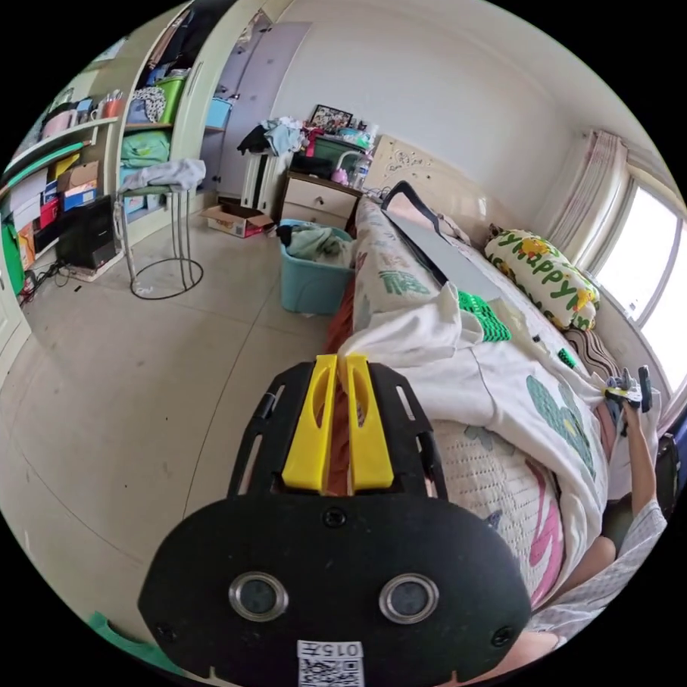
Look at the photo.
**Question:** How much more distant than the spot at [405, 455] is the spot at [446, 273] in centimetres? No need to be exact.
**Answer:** 37

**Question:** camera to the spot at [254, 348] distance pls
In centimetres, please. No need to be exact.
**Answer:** 67

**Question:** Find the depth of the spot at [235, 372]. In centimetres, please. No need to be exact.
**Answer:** 59

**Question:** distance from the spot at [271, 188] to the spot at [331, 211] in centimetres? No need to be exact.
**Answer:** 46

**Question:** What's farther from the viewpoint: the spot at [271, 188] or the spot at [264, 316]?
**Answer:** spot at [271, 188]

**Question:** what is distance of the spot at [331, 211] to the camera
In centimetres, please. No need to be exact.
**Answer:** 127

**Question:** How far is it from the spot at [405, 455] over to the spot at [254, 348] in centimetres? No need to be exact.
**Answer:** 69

